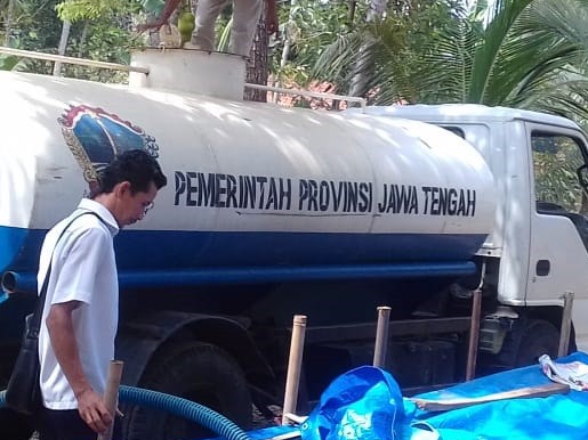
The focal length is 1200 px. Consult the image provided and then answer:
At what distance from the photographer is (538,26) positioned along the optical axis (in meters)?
11.3

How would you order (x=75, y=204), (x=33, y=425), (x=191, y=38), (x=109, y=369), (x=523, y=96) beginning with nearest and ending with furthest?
(x=109, y=369), (x=75, y=204), (x=33, y=425), (x=191, y=38), (x=523, y=96)

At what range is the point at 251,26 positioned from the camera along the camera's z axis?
24.5 ft

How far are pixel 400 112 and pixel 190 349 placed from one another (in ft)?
9.85

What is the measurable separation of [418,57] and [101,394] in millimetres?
7865

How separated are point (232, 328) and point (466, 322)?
2.16m

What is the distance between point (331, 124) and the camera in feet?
21.9

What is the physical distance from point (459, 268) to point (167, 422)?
2627 mm

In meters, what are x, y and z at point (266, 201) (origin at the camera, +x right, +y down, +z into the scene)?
(-0.14, -0.09, 5.94)

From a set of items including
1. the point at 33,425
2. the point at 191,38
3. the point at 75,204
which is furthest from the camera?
the point at 191,38

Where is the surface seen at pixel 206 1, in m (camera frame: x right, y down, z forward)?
(-0.55, -1.36, 7.41)

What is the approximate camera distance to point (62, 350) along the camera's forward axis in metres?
3.97

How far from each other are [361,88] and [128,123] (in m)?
6.44

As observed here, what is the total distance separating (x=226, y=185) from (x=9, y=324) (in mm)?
1216

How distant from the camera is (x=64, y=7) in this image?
14.9 m

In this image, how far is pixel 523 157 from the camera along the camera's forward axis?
7.54 meters

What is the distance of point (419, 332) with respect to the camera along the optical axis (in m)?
7.20

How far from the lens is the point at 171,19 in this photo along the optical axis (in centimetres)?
762

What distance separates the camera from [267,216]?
19.6 ft

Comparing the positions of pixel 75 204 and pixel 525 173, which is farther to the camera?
pixel 525 173

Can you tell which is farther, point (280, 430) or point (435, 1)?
point (435, 1)

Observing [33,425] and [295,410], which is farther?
[33,425]

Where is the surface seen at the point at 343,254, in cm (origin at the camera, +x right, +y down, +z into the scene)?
(27, 19, 657)
